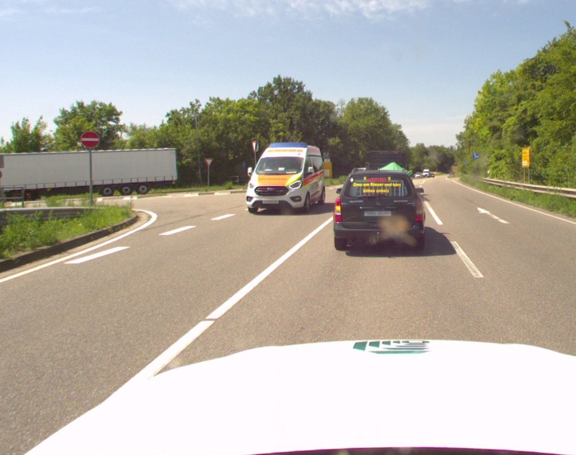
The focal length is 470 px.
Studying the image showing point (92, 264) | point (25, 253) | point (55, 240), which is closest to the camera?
point (92, 264)

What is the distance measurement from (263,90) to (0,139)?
3390 centimetres

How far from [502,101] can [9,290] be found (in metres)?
46.8

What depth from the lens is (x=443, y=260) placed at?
7.31 meters

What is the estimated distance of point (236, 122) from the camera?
188 feet

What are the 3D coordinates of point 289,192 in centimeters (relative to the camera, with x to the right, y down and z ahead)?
(12, -117, 1573)

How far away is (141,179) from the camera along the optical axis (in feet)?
145

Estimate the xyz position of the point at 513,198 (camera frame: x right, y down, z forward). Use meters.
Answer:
(9.94, -1.17, 19.21)

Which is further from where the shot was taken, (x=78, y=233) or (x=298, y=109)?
(x=298, y=109)

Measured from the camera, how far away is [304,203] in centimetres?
1598

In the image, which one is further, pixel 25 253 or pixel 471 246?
pixel 25 253

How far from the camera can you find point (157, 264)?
27.0 ft

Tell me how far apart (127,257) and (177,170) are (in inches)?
1471

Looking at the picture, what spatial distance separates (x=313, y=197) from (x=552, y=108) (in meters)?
14.0

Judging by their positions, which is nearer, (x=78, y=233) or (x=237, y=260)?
(x=237, y=260)

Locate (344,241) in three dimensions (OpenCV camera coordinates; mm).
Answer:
(1038, 233, 8471)

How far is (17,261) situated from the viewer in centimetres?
874

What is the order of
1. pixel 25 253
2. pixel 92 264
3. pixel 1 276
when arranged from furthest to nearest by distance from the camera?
pixel 25 253 > pixel 92 264 > pixel 1 276

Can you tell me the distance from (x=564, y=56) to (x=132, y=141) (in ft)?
142

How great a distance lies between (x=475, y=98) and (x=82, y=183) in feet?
136

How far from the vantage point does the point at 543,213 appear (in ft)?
44.9

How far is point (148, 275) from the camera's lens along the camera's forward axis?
7.38m

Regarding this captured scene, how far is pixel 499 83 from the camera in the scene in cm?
4725
